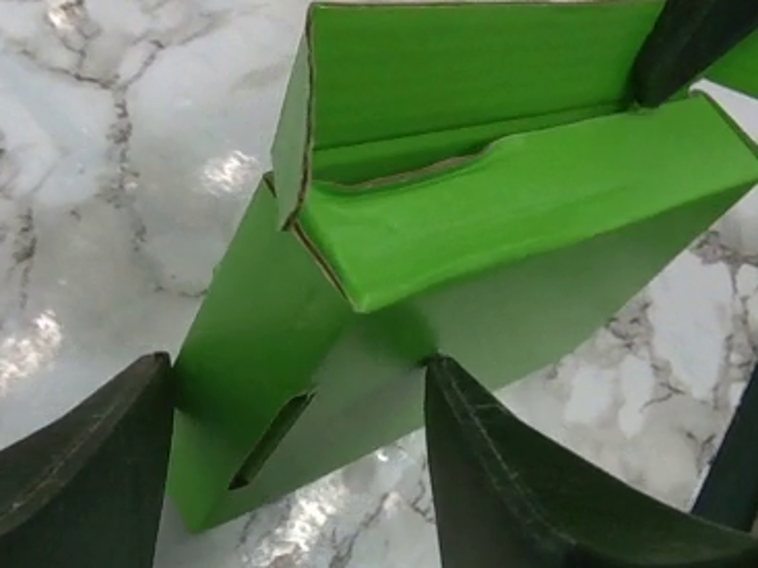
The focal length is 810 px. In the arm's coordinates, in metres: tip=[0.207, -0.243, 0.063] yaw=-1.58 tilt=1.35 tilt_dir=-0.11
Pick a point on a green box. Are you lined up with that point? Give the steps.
Green box: at (463, 201)
Spot straight below the gripper: (299, 376)
Error right in the picture ≈ 0.010 m
Error up in the picture ≈ 0.017 m
Picture right, in the arm's axes = (cos(yaw), sin(yaw)) = (cos(-1.58), sin(-1.58)) = (-0.009, -1.000)
Picture up, in the arm's axes = (-sin(yaw), cos(yaw)) = (1.000, -0.009)
Move = error right * picture right + error up * picture up = 0.010 * (-0.009, -1.000) + 0.017 * (1.000, -0.009) = (0.017, -0.010) m
Target = tip + move = (0.207, -0.243) + (0.017, -0.010) = (0.224, -0.253) m
Length of the move = sqrt(0.017^2 + (-0.010)^2) = 0.01972 m
Lined up (within 0.02 m)? 0.01972 < 0.02, so yes
